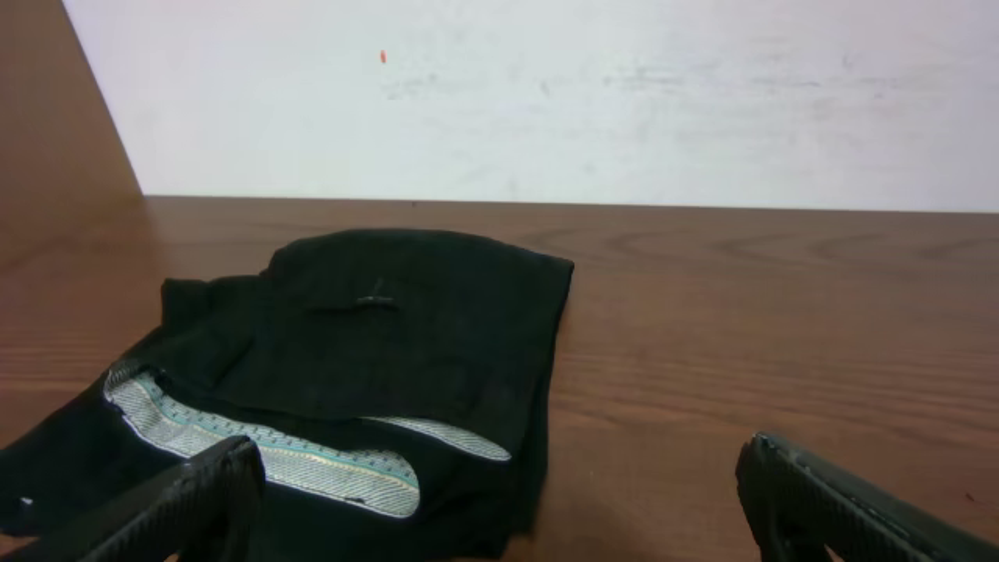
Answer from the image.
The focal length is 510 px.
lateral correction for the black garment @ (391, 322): left
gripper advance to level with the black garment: 217 millimeters
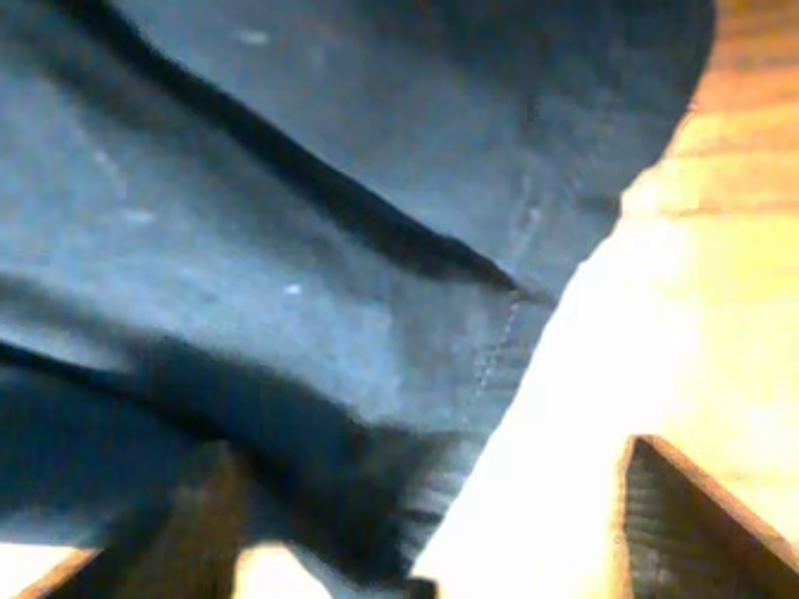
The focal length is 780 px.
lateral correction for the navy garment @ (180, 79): left
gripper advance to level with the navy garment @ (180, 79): 59 millimeters
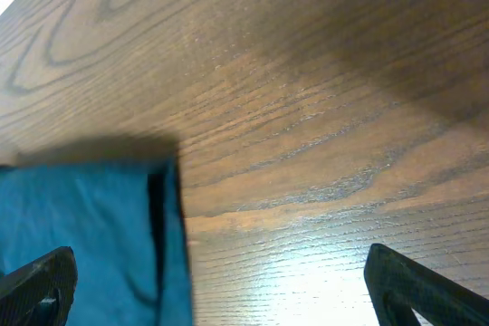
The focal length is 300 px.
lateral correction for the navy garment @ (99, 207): left
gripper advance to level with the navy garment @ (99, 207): 168 millimeters
